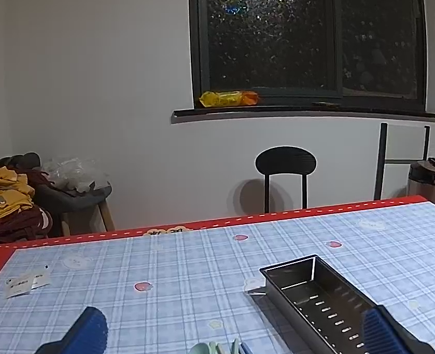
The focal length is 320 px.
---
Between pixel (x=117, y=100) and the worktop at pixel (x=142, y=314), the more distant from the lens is pixel (x=117, y=100).
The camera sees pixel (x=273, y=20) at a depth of 1.41 m.
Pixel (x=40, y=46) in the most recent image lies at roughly 1.16 m from the camera.
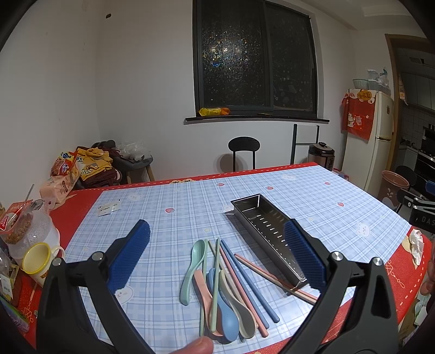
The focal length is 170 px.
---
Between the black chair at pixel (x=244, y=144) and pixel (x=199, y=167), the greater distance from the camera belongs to pixel (x=199, y=167).
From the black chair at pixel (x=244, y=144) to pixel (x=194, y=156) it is 0.44 m.
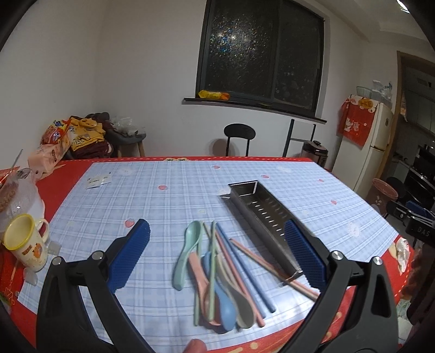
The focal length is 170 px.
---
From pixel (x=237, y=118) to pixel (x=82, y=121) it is 1.20 m.
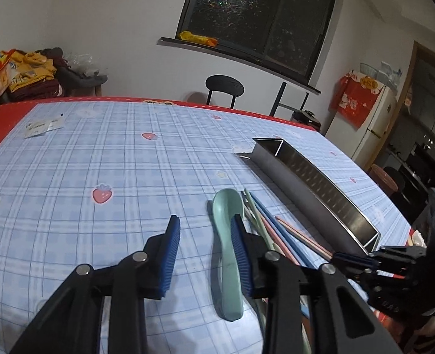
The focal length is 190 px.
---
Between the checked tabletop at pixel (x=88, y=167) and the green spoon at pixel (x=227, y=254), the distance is 0.21 m.
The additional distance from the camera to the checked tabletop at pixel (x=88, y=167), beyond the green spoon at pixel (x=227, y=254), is 0.05 m.
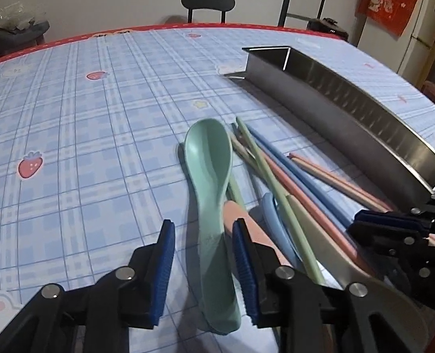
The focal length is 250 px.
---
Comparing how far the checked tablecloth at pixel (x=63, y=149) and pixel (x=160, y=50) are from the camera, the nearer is the checked tablecloth at pixel (x=63, y=149).
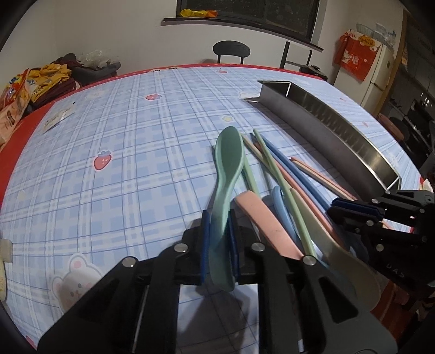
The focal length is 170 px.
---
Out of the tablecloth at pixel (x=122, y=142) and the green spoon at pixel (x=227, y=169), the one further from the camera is the tablecloth.
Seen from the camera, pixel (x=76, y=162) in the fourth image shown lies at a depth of 0.21 m.
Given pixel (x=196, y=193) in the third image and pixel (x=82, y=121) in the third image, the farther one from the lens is pixel (x=82, y=121) in the third image.
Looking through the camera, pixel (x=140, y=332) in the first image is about 0.37 m away.
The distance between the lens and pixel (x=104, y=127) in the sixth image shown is 0.20 m.
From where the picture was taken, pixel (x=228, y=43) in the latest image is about 0.83 m away.
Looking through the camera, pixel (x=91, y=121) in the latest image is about 0.21 m away.
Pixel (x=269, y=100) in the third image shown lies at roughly 1.48 m from the camera.
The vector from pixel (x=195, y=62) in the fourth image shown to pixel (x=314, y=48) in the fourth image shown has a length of 1.30 m.
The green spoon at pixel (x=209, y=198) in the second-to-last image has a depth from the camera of 0.16 m.
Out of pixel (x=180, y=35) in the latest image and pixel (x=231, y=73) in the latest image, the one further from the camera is pixel (x=180, y=35) in the latest image.
